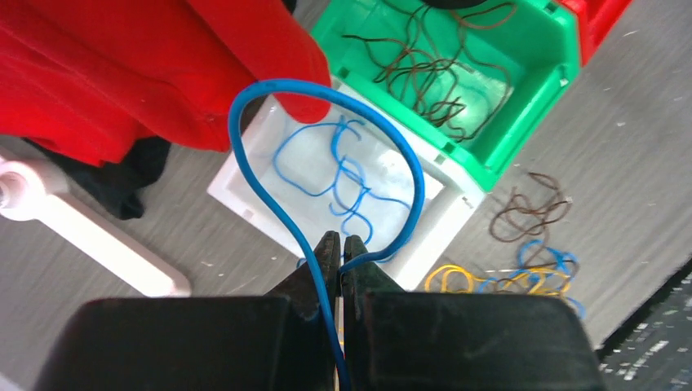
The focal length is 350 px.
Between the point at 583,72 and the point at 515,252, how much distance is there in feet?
0.557

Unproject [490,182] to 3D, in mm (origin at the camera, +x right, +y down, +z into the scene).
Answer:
(116, -12, 281)

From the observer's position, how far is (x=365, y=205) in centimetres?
32.6

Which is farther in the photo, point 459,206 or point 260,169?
point 260,169

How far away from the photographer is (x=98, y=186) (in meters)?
0.315

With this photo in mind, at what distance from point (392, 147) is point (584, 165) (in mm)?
172

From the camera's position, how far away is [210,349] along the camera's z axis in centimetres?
3.1

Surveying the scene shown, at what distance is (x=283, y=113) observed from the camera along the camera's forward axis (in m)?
0.260

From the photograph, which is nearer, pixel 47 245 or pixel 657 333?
pixel 657 333

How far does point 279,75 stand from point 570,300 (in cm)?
32.8

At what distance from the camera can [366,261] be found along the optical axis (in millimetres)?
107

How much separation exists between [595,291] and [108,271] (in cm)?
47.1

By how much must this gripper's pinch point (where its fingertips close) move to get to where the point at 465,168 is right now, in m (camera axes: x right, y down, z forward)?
(0.086, -0.038, 0.097)

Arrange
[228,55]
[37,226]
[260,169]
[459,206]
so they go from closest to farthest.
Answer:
[228,55] → [459,206] → [260,169] → [37,226]

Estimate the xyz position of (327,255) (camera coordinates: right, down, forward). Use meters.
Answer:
(-0.006, 0.018, 0.112)

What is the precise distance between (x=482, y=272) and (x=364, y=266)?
0.859 ft

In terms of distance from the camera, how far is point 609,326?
0.326 m

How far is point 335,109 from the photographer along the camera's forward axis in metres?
0.316

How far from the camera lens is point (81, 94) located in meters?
0.207

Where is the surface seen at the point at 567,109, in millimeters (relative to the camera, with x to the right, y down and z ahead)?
(196, -78, 309)

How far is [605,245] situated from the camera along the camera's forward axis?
0.319 m

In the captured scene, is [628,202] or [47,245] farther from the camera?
[47,245]

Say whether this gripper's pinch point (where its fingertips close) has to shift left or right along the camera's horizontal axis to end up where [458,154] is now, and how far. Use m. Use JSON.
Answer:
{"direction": "right", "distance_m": 0.080}

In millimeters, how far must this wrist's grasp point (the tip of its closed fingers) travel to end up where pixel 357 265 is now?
47

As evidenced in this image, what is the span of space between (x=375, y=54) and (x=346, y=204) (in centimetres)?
13.5

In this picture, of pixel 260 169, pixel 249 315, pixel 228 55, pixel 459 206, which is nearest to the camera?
pixel 249 315

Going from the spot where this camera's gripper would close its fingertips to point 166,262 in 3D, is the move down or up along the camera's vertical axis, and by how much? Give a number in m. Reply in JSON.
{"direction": "down", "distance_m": 0.046}
